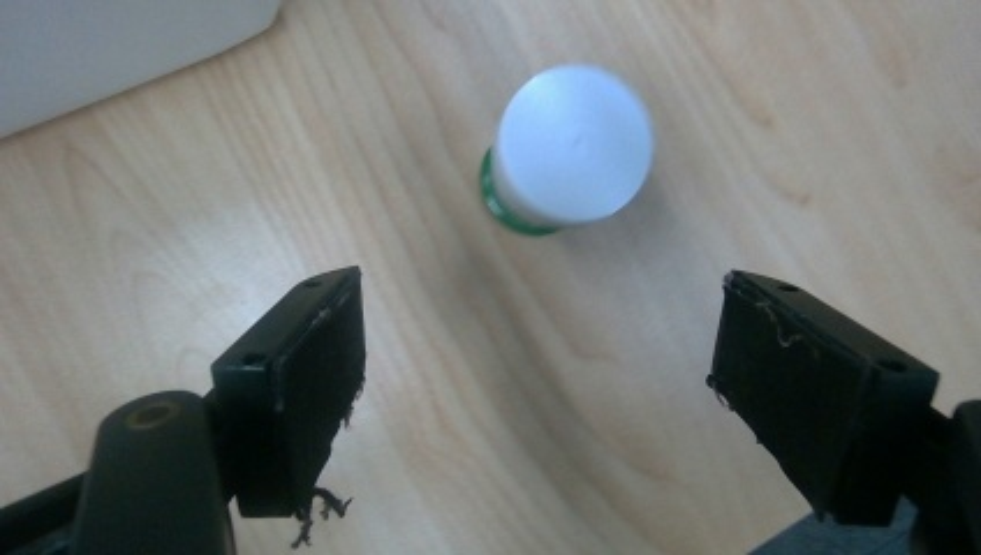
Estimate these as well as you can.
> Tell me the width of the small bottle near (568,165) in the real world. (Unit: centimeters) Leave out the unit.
3.9
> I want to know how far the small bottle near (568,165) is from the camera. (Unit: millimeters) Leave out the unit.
129
